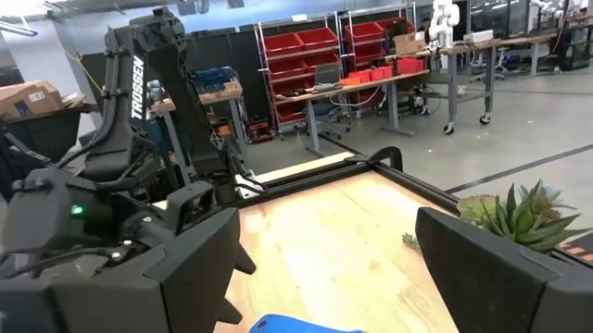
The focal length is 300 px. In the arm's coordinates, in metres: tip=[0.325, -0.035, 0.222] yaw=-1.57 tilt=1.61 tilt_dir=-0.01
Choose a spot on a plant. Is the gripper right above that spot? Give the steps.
Plant: at (525, 220)
Where the gripper would land: below the image
Error right in the image: about 0.204 m
Error up in the image: about 0.176 m
Image right, in the arm's axes = (cos(yaw), sin(yaw)) = (cos(-1.57), sin(-1.57)) = (0.001, -1.000)
Image up, in the arm's axes = (-sin(yaw), cos(yaw)) = (1.000, 0.001)
Move = error right * image right + error up * image up = 0.204 * (0.001, -1.000) + 0.176 * (1.000, 0.001) = (0.176, -0.204) m
Target = tip + move = (0.325, -0.035) + (0.176, -0.204) = (0.501, -0.239) m
Length of the move = sqrt(0.176^2 + (-0.204)^2) = 0.269 m
Lined up (within 0.02 m)? 0.269 >= 0.02, so no
